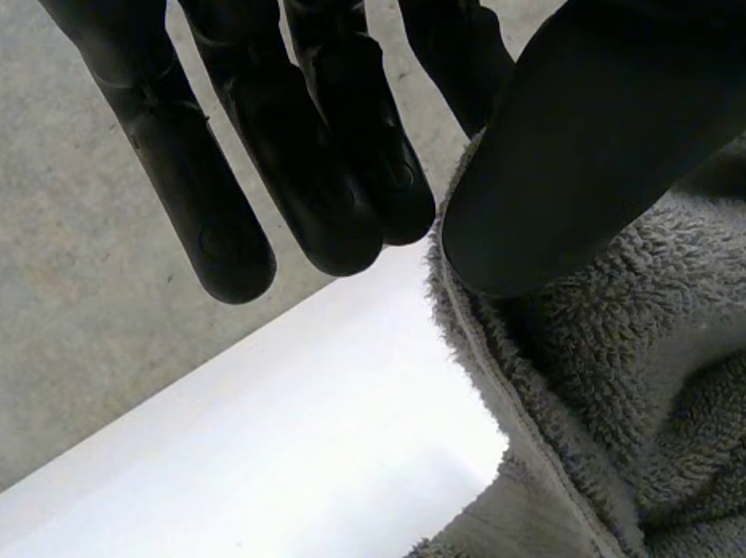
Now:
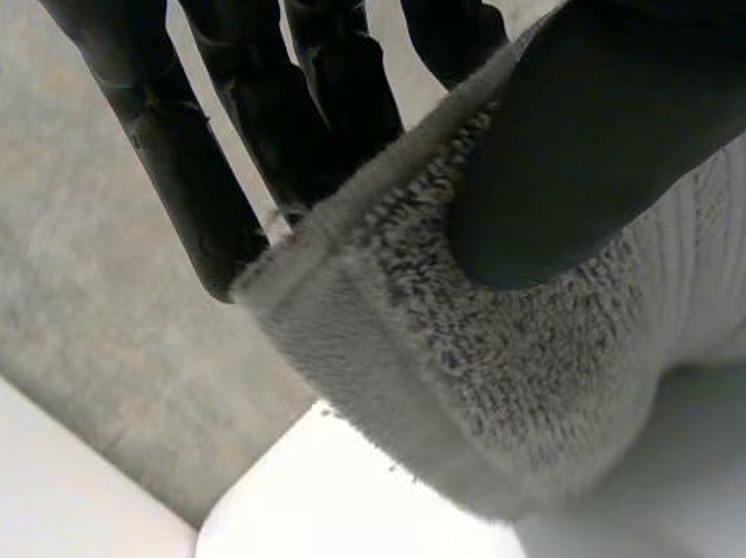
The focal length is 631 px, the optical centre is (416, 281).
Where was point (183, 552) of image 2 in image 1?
out of view
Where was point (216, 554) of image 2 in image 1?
out of view
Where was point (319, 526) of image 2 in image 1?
out of view
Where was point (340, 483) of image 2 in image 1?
[67, 542]
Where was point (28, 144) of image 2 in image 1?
out of view
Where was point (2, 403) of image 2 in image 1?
out of view
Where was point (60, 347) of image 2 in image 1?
out of view
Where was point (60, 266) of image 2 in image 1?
out of view
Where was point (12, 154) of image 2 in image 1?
out of view
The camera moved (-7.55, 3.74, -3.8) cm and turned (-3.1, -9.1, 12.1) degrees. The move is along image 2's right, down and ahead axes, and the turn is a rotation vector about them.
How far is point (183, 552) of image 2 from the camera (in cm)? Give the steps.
In image 1: out of view, so can't triangulate
Estimated depth ≈ 66.1 cm
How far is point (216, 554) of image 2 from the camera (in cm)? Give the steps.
In image 1: out of view, so can't triangulate
Estimated depth ≈ 63.1 cm
